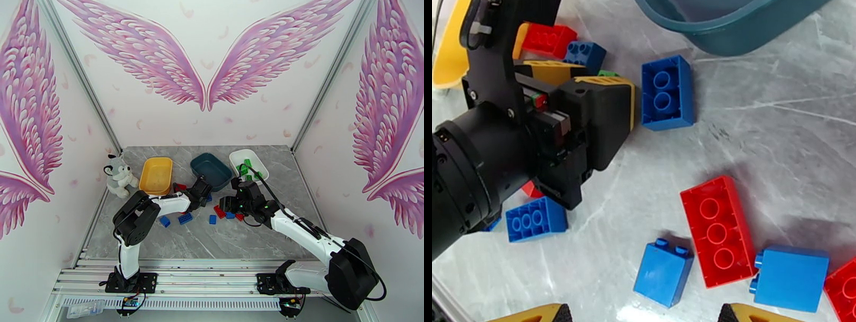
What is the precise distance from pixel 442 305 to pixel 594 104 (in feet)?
1.507

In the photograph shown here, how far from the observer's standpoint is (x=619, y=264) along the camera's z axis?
0.244 m

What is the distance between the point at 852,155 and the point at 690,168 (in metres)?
0.114

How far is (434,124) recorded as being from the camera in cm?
48.3

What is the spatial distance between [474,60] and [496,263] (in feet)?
0.846

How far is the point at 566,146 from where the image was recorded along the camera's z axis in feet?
0.556

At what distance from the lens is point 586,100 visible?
177 mm

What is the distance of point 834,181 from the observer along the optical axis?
0.569ft

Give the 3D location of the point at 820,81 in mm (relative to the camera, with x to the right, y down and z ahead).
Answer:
(117, -53, 185)

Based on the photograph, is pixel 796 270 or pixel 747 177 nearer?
pixel 796 270

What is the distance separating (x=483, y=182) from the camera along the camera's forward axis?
146 millimetres

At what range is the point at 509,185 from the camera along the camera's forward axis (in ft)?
0.537

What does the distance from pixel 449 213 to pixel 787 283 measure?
0.582ft

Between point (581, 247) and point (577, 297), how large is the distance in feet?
0.152

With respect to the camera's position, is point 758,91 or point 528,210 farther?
point 528,210

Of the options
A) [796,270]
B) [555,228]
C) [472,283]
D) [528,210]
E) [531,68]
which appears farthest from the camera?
[472,283]

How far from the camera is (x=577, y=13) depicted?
0.315m

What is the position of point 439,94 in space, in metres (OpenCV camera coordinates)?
(-0.354, -0.114, 0.462)

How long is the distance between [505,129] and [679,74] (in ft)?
0.416

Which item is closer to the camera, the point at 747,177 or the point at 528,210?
the point at 747,177

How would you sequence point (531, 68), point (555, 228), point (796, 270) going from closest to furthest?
1. point (796, 270)
2. point (531, 68)
3. point (555, 228)

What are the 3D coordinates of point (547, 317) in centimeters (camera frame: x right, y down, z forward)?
(-2.6, 4.3, 7.7)

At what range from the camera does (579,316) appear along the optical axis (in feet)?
0.847
